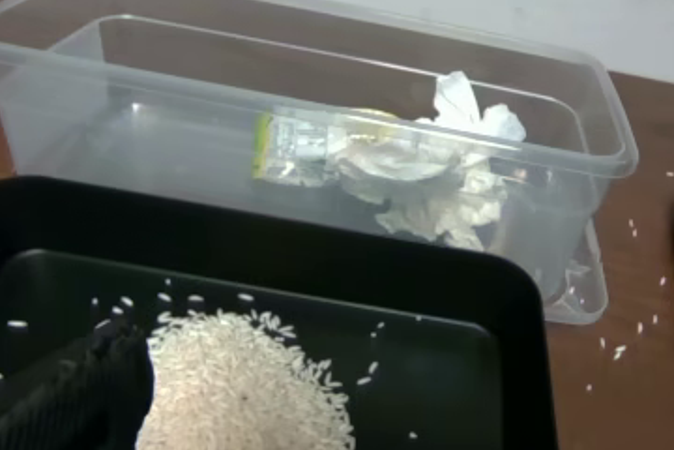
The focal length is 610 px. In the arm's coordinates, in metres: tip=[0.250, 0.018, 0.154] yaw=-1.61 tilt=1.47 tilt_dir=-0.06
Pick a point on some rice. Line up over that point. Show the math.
Rice: pixel (242, 398)
Where the gripper would land: below the image
Offset right in the image ~ -0.046 m
Offset up in the image ~ 0.094 m
Image right, in the arm's axes = (cos(yaw), sin(yaw)) = (cos(-1.61), sin(-1.61)) = (-0.039, -0.999)
Image up, in the arm's axes = (-sin(yaw), cos(yaw)) = (0.999, -0.039)
Move = offset right * image right + offset up * image up = -0.046 * (-0.039, -0.999) + 0.094 * (0.999, -0.039) = (0.096, 0.042) m
Target = tip + move = (0.250, 0.018) + (0.096, 0.042) = (0.346, 0.060) m
Length of the move = sqrt(0.096**2 + 0.042**2) = 0.105 m
Lined up before the move (within 0.02 m)? 0.105 >= 0.02, so no
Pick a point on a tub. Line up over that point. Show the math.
Tub: pixel (538, 225)
Where the gripper would land: below the image
Offset right in the image ~ 0.075 m
Offset up in the image ~ 0.157 m
Image right, in the arm's axes = (cos(yaw), sin(yaw)) = (cos(-1.61), sin(-1.61)) = (-0.039, -0.999)
Image up, in the arm's axes = (-sin(yaw), cos(yaw)) = (0.999, -0.039)
Move = offset right * image right + offset up * image up = 0.075 * (-0.039, -0.999) + 0.157 * (0.999, -0.039) = (0.154, -0.081) m
Target = tip + move = (0.250, 0.018) + (0.154, -0.081) = (0.404, -0.063) m
Length of the move = sqrt(0.154**2 + (-0.081)**2) = 0.174 m
Lined up before the move (within 0.02 m)? 0.174 >= 0.02, so no
